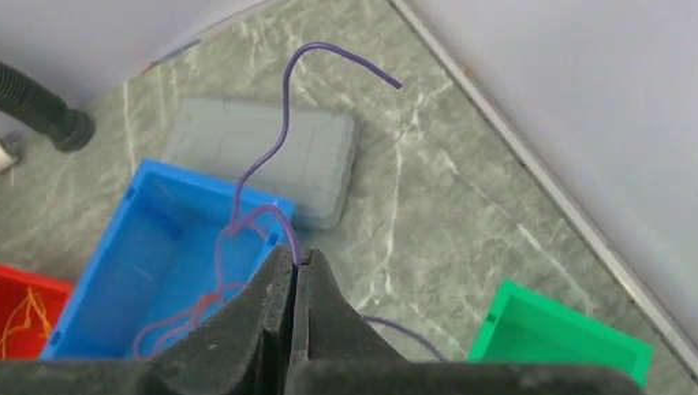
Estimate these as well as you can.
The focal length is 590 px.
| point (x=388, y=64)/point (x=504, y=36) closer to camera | point (x=504, y=36) |
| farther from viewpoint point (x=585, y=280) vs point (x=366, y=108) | point (x=366, y=108) |
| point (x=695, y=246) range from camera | 19 inches |
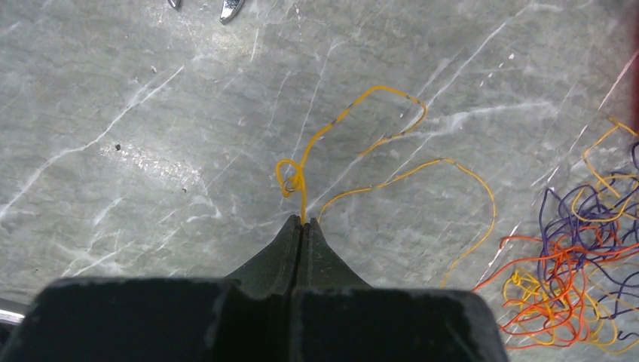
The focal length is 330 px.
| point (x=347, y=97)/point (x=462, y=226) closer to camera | point (x=347, y=97) |
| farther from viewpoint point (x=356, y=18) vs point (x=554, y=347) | point (x=554, y=347) |
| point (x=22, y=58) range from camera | 7 inches |
